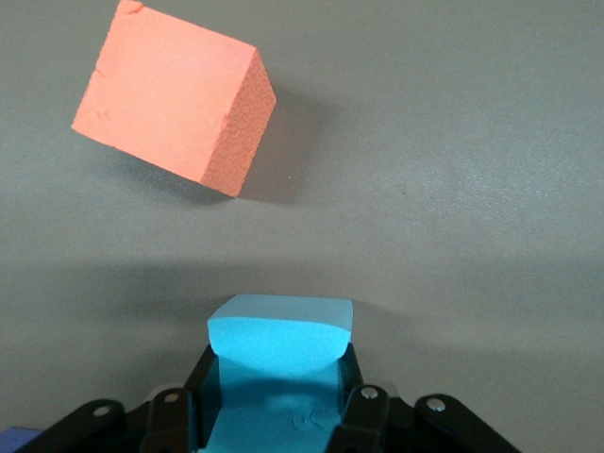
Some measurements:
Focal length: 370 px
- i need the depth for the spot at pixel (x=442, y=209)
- Around 19.7 centimetres.
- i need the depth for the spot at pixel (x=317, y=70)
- Around 20.4 centimetres.
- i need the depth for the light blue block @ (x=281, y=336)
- Around 13.9 centimetres.
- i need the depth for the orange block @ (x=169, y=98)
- Around 14.9 centimetres.
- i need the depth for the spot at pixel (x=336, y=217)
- Around 20.1 centimetres.
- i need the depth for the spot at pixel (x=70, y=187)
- Around 21.4 centimetres.
